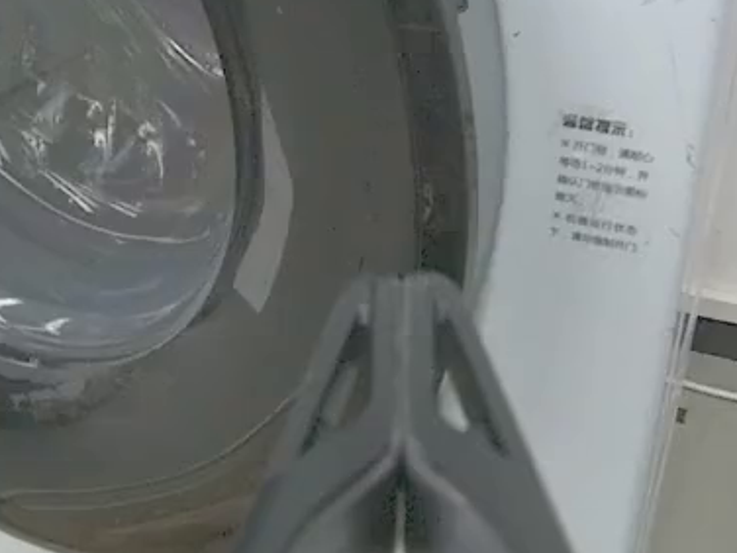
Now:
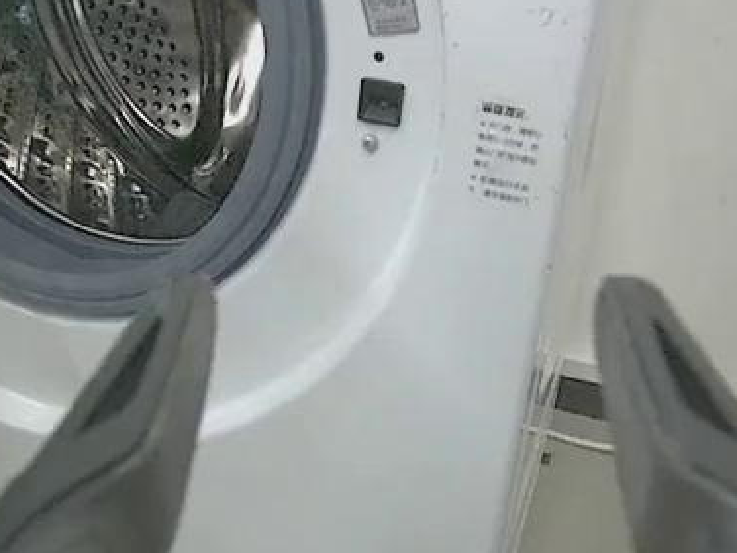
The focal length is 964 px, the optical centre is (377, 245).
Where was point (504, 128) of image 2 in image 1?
[597, 149]
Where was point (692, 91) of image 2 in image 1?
out of view
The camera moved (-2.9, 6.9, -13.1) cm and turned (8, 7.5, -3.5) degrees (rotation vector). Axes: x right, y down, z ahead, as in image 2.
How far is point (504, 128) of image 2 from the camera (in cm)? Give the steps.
Same point in image 1: (597, 149)
Lens distortion: small
Corrected for the turn = (597, 149) rotated by (-8, -7.5, 3.5) degrees = (468, 294)
Disparity in y = 294 - 128 = 166 px
Pixels from centre = 294 - 245 = 49 px
Depth = (focal length × move down - pixels from centre × move ahead) / disparity = (964 × 6.9 - 49 × (-13.1)) / 166 = (6651.6 - (-641.9)) / 166 = 7293.5 / 166 = 43.9 cm
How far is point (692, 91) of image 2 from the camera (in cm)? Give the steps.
Same point in image 1: out of view, so can't triangulate
Estimated depth ≈ 93.3 cm
